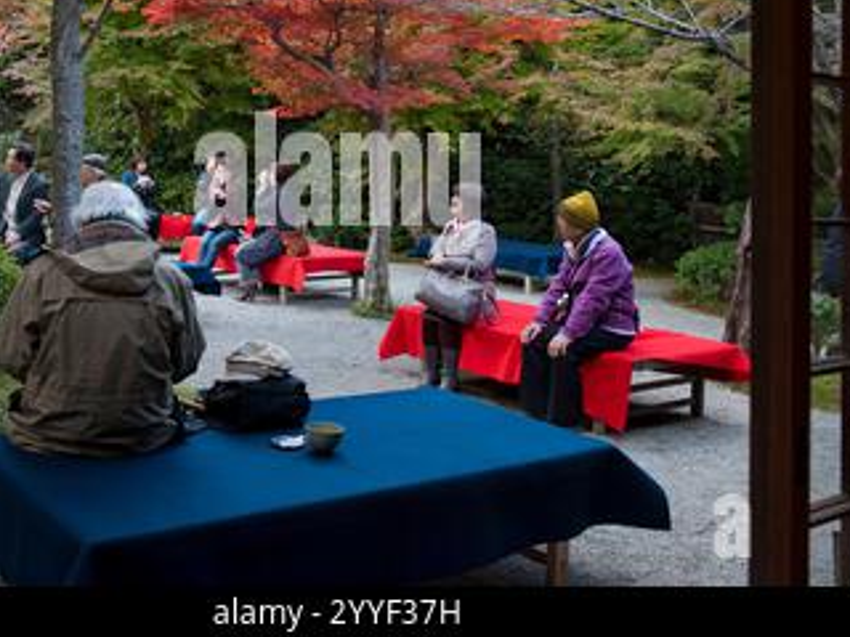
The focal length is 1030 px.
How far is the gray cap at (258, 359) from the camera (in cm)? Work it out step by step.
Endpoints: (223, 368), (291, 360)
Real size: about 24.0 cm
Size in the image = sqrt((291 - 223)^2 + (368 - 360)^2) = 68 px
Distance from the camera = focal length * real size / size in the image = 1030 * 24.0 / 68 = 363.5 cm
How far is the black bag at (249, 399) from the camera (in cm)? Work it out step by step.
Endpoints: (202, 411), (311, 401)
Real size: about 36.9 cm
Size in the image = sqrt((311 - 202)^2 + (411 - 401)^2) = 109 px
Distance from the camera = focal length * real size / size in the image = 1030 * 36.9 / 109 = 348.7 cm
